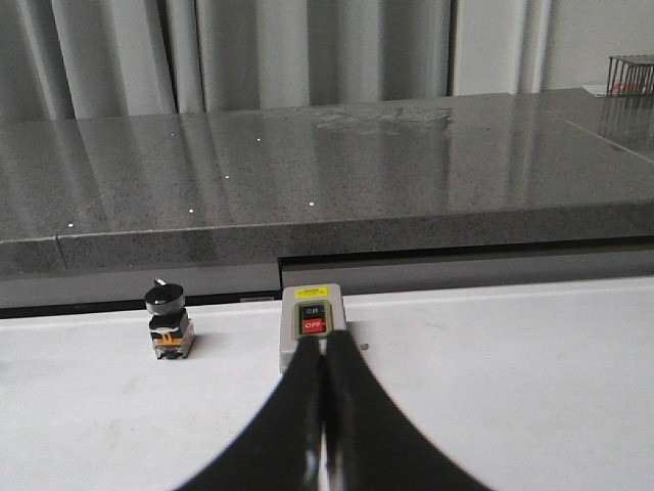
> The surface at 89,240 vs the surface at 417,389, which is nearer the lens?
The surface at 417,389.
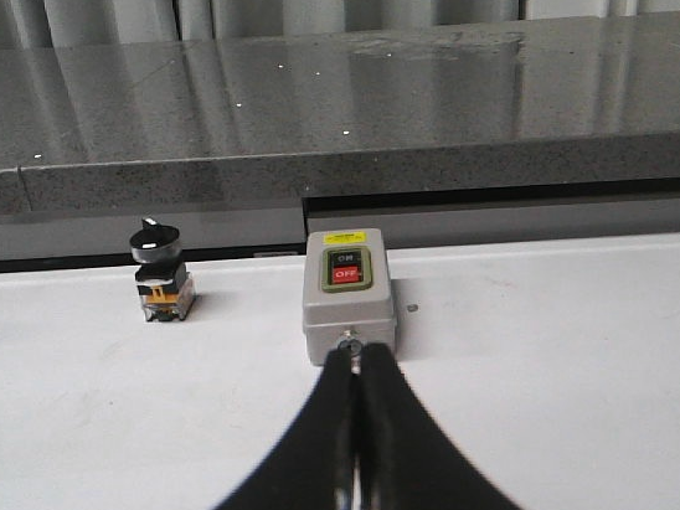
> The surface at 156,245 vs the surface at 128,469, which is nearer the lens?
The surface at 128,469.
